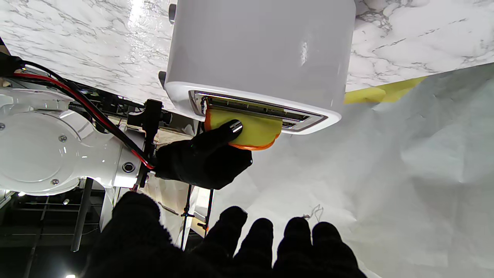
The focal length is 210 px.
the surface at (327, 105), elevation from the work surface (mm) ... 159
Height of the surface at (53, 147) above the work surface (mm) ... 252
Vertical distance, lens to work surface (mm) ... 252
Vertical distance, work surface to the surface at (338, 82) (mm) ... 129
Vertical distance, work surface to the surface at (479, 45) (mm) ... 0
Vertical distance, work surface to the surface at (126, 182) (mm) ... 279
